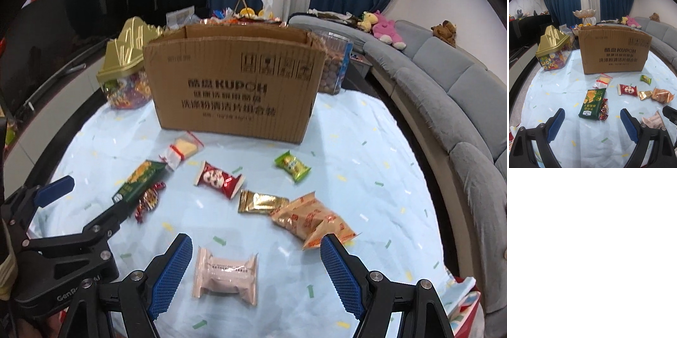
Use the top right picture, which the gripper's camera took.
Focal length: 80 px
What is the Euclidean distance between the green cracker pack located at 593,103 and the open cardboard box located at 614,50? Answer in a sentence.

I'd say 15.8 cm.

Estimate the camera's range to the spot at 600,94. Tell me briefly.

19.0 cm, roughly.

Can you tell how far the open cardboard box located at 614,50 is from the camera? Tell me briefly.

21.2 cm from the camera.

